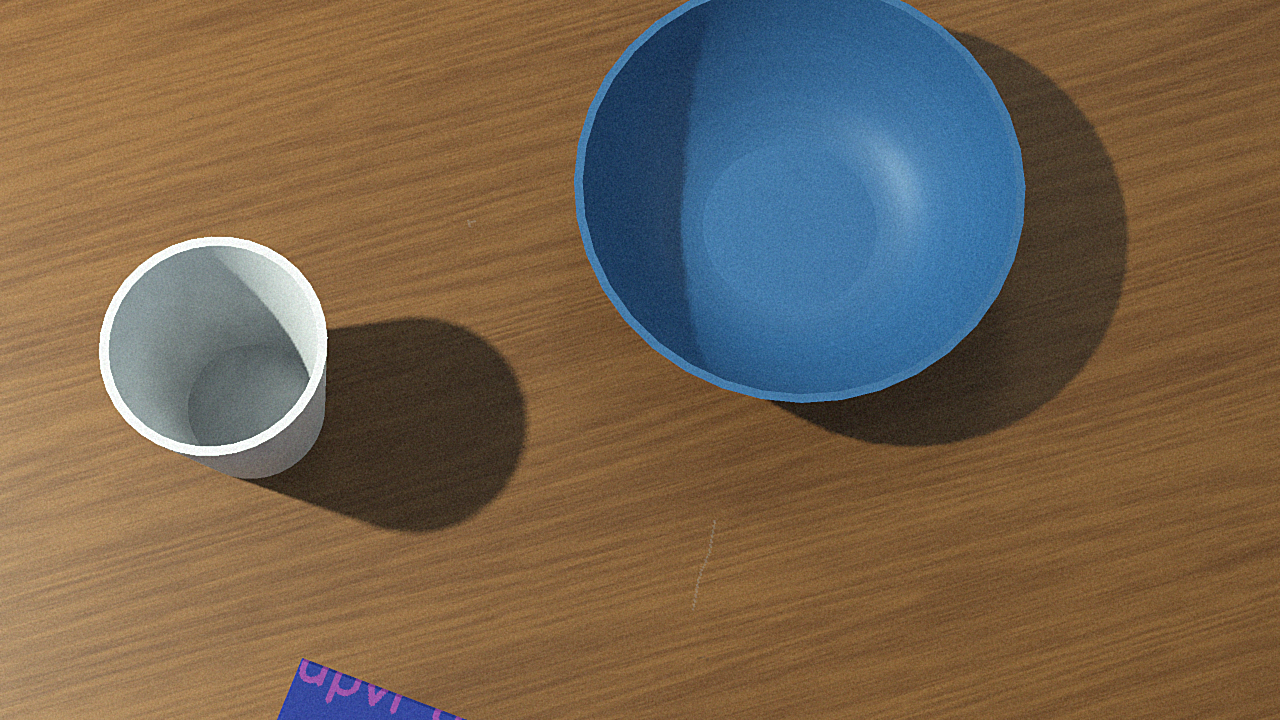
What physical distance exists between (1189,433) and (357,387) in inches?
11.78

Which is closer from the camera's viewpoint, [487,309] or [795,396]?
[795,396]

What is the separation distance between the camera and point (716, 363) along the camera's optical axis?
806 mm

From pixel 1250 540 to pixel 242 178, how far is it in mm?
387

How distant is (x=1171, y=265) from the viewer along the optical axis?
84.7 cm

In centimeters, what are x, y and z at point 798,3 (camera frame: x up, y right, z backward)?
(12.8, 5.7, -82.8)

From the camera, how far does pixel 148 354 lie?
0.782 m

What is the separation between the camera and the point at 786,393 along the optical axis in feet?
2.561

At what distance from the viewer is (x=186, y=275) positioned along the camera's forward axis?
2.526ft

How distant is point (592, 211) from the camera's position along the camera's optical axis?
0.805 m

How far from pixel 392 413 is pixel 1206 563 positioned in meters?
0.294

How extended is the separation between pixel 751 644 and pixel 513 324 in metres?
0.144

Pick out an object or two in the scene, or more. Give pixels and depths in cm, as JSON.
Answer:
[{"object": "bowl", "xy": [799, 193], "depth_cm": 84.8}]

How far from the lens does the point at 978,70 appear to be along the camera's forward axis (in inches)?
31.96

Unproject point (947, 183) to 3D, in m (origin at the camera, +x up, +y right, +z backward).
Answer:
(0.064, 0.111, -0.835)

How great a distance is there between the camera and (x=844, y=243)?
843 mm

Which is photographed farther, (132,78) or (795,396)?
(132,78)
